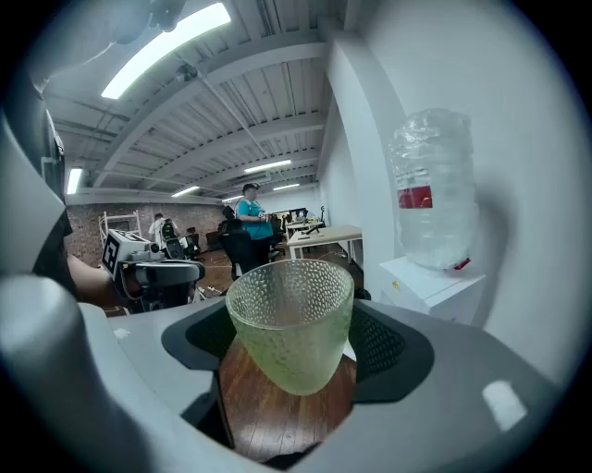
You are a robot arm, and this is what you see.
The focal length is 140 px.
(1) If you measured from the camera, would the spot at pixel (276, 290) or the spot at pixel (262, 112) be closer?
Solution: The spot at pixel (276, 290)
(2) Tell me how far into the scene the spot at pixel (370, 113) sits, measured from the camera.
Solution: About 0.647 m
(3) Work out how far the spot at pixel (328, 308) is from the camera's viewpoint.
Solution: About 0.096 m
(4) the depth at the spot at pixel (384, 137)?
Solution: About 0.643 m
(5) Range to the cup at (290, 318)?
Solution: About 0.105 m
